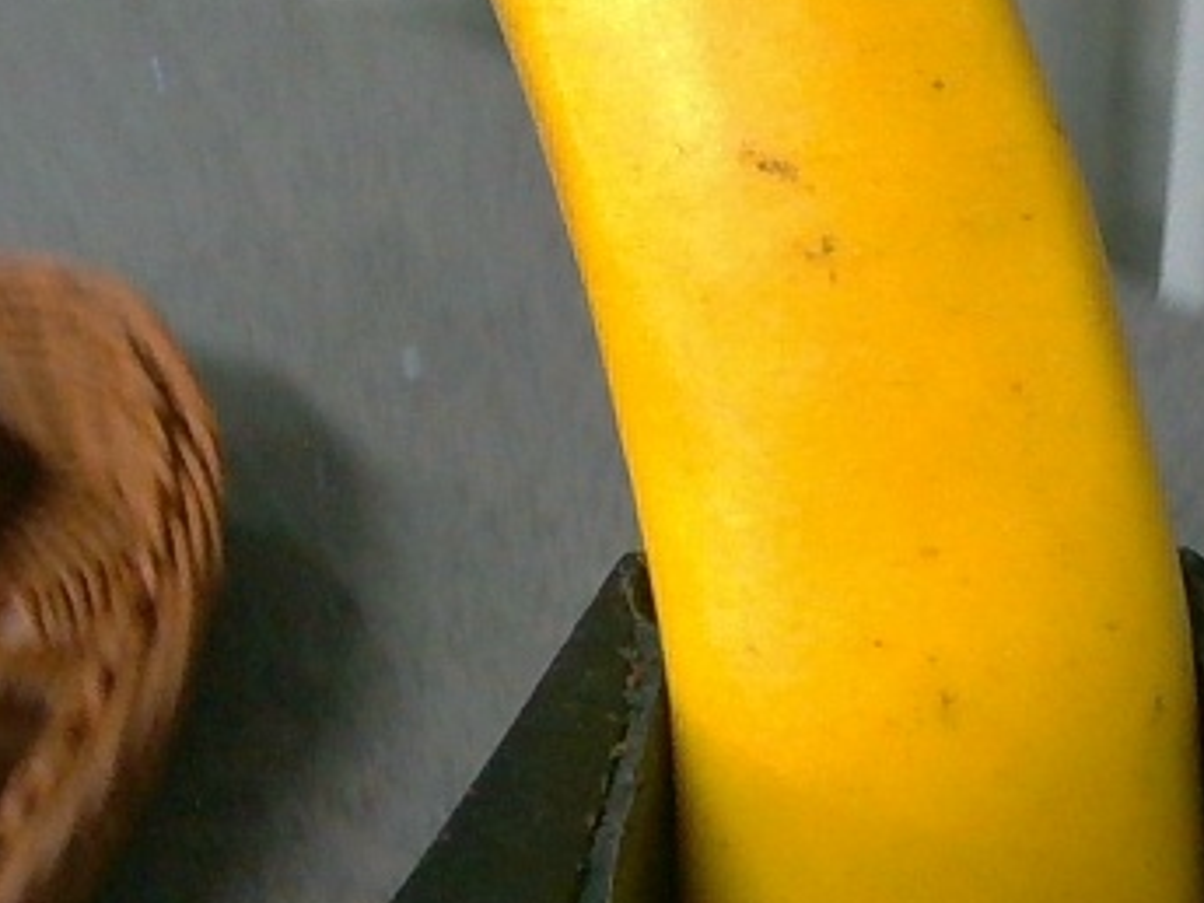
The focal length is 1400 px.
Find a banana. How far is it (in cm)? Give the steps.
Location: (817, 327)
Edges: (588, 297), (1081, 192)
Apparent size = sqrt((1081 - 588)^2 + (297 - 192)^2) = 504 px
Physical size: about 3.0 cm
Distance = focal length * physical size / apparent size = 1400 * 3.0 / 504 = 8.3 cm
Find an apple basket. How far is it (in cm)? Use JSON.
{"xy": [50, 575], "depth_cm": 38.4}
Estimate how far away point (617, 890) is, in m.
0.067
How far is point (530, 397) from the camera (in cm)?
42.5
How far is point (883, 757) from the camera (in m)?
0.072
